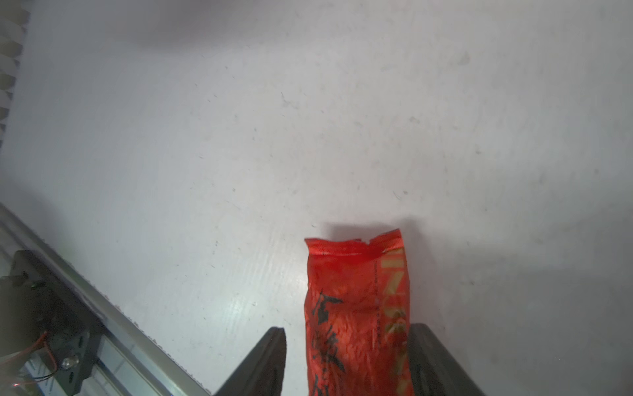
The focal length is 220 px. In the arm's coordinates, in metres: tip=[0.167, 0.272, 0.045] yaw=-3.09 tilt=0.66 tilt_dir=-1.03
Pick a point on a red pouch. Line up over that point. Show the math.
Red pouch: pixel (357, 299)
Going straight down, the gripper lands at: (337, 323)
Gap right in the image: about 0.009 m
Gap up in the image: about 0.011 m
Image right, in the arm's axes = (cos(yaw), sin(yaw)) = (cos(-3.09), sin(-3.09)) = (-0.999, -0.052)
Image up, in the arm's axes = (-sin(yaw), cos(yaw)) = (0.052, -0.999)
Move = gap right * image right + gap up * image up = 0.009 * (-0.999, -0.052) + 0.011 * (0.052, -0.999) = (-0.008, -0.011) m
Target = tip + move = (0.167, 0.272) + (-0.008, -0.011) = (0.159, 0.261) m
Distance to move = sqrt((-0.008)^2 + (-0.011)^2) = 0.014 m
Already lined up (within 0.02 m)? 0.014 < 0.02, so yes
